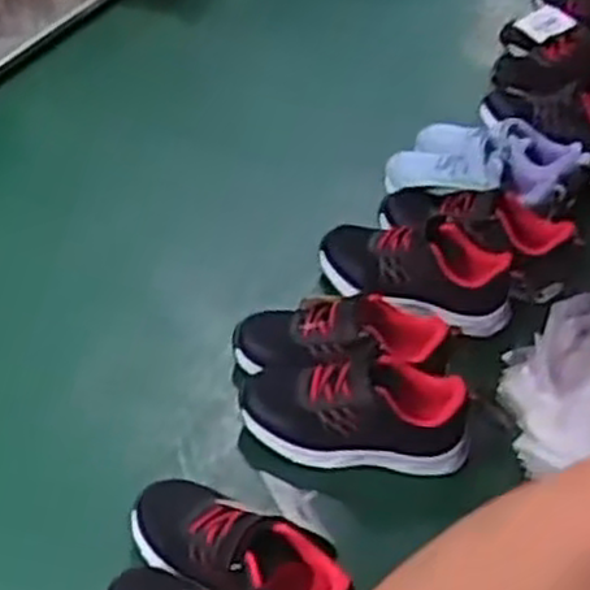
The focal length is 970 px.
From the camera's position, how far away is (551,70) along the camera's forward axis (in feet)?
3.843

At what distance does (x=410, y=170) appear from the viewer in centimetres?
102.1

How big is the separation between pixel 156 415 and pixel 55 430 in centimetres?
9.2

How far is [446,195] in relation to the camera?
0.955 metres

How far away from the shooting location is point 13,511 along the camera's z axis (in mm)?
814

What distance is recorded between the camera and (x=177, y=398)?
2.858 ft

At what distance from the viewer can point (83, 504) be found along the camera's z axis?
2.701ft

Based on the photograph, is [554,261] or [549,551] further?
[554,261]

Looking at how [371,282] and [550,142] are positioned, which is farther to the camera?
[550,142]

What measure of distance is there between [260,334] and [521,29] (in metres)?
0.596

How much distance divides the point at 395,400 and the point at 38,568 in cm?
33.0

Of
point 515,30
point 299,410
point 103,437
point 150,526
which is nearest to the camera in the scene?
point 150,526

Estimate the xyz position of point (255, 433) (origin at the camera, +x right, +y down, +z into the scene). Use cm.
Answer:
(-3.2, 11.2, 77.9)

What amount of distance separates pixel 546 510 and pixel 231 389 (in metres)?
0.485

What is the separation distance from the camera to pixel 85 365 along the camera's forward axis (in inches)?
35.04

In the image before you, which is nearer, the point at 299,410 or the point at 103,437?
the point at 299,410

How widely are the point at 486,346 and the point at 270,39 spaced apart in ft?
2.693

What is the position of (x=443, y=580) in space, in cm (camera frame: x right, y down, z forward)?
(5.9, 11.3, 38.3)

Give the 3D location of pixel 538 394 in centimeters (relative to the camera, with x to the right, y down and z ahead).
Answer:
(15.8, 6.5, 64.1)

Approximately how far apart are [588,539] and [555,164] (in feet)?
2.379

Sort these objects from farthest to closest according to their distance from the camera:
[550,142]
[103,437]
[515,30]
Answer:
[515,30] → [550,142] → [103,437]

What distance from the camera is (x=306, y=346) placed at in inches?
32.04

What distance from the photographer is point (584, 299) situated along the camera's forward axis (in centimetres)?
73.8
